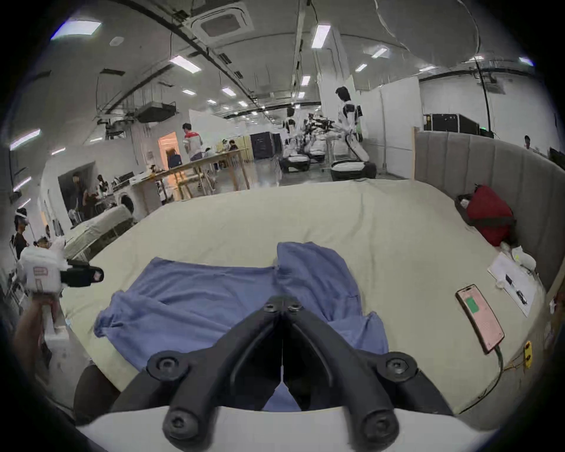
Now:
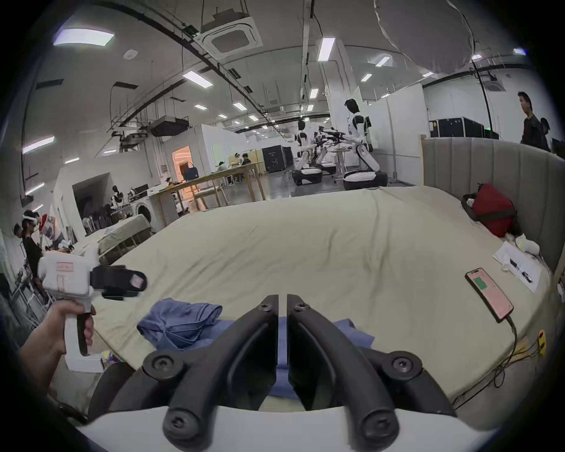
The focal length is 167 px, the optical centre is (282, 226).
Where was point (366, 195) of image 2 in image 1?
[352, 188]
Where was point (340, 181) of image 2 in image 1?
[328, 170]
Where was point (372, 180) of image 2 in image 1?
[360, 170]
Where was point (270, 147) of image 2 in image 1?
[258, 134]
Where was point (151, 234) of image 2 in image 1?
[132, 224]
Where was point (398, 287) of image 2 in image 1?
[380, 304]
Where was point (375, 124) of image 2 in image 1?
[366, 114]
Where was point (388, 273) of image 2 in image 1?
[370, 286]
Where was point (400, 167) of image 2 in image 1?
[391, 159]
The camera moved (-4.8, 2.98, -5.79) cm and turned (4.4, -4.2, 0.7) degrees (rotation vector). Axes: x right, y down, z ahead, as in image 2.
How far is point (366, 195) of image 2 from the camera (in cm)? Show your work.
Match in image 1: (352, 188)
Lens distortion: too large to triangulate
Estimated depth ~ 92.2 cm
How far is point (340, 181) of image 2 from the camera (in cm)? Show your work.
Match in image 1: (328, 170)
Lens distortion: small
Without the rotation = (328, 170) rotated by (-4.4, 4.2, -0.7) degrees = (340, 182)
Parallax in y = 182 - 181 = 1 px, too small to triangulate
Estimated depth ~ 358.9 cm
